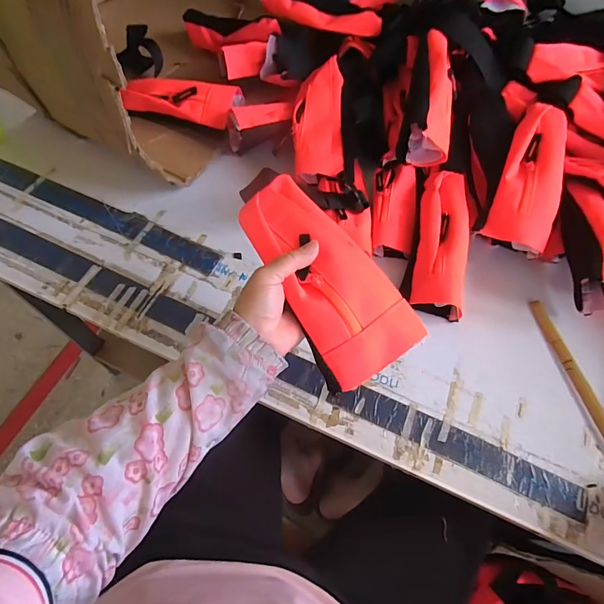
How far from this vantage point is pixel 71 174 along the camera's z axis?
2.022 feet

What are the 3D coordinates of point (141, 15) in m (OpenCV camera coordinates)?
(-0.328, -0.586, 0.782)

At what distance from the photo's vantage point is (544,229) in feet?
1.73

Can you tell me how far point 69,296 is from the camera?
0.53 meters

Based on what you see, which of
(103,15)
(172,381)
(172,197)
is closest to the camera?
(172,381)

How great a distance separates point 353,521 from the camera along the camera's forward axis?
1.698 ft

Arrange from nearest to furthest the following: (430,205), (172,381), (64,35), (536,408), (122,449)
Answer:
(122,449)
(172,381)
(64,35)
(536,408)
(430,205)

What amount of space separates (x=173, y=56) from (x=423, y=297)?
0.69 metres

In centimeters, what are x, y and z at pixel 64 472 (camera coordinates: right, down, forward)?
(-16.8, 12.1, 27.0)

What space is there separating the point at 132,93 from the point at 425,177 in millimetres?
504

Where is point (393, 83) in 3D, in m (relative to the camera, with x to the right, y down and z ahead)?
(0.160, -0.381, 0.664)

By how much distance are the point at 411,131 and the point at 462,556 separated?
1.906 feet

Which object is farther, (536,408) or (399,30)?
(399,30)

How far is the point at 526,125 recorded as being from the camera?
0.56 meters

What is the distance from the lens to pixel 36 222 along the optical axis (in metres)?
0.57

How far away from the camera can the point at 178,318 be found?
0.52 meters

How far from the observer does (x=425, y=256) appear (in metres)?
0.53

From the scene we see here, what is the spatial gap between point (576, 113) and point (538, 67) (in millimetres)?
89

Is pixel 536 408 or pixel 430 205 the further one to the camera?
pixel 430 205

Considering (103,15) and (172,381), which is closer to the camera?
(172,381)

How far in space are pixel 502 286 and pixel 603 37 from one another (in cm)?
52.5

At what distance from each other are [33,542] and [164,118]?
64.4 centimetres

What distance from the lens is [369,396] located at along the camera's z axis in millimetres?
486
